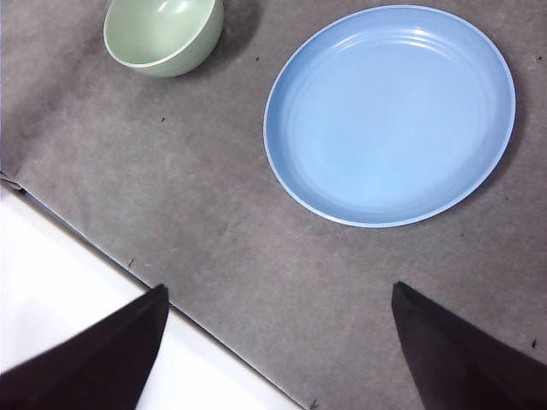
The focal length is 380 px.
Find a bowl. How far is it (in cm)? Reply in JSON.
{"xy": [164, 35], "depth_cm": 45.7}
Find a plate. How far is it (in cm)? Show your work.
Position in the image: (389, 115)
Edges: (264, 116), (515, 116)
Span in the image = 515 - 264 = 251 px
Physical span ≈ 19.9 cm
Depth = focal length · physical span / span in the image = 380 · 19.9 / 251 = 30.1 cm
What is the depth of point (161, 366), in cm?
34.5
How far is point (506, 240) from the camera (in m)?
0.28
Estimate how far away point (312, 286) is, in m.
0.32
